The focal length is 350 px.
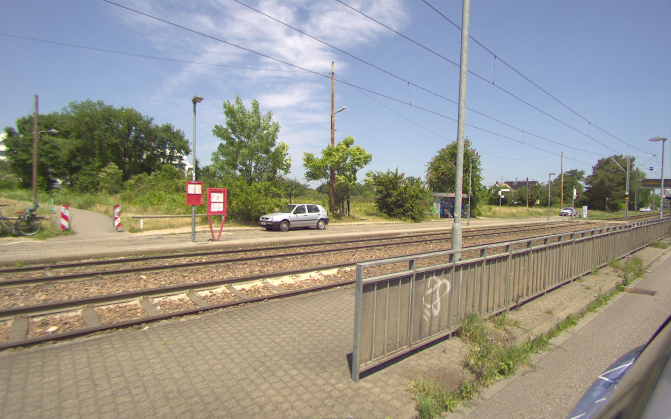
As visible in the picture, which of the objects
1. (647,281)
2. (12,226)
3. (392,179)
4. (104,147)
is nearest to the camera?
(647,281)

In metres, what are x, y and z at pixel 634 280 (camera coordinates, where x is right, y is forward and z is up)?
(6.10, 6.97, -1.45)

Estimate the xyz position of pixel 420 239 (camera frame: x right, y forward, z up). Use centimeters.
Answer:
(396, 1542, -145)

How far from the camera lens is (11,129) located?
70.6 meters

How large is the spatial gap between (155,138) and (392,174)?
4482 centimetres

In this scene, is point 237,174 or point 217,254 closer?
point 217,254

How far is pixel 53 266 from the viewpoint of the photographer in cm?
760

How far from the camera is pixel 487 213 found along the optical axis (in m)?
42.3

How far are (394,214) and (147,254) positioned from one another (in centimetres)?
2271

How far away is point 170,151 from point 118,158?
867 cm

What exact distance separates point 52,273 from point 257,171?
16146mm

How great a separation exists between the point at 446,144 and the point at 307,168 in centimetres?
1830

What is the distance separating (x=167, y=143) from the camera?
63.8 m

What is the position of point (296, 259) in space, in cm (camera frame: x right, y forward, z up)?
(-94, 933, -140)

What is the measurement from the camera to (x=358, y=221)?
2558 centimetres

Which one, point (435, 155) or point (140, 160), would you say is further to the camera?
point (140, 160)

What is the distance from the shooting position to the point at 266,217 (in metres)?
18.2

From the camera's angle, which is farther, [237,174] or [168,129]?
[168,129]

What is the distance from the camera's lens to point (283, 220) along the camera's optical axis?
18.0 m

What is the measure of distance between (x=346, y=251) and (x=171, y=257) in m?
5.04

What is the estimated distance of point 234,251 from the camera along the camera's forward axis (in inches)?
406

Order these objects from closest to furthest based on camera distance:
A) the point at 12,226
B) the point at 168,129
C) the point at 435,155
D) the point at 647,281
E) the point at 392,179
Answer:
the point at 647,281 → the point at 12,226 → the point at 392,179 → the point at 435,155 → the point at 168,129

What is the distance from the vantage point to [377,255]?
1046 cm
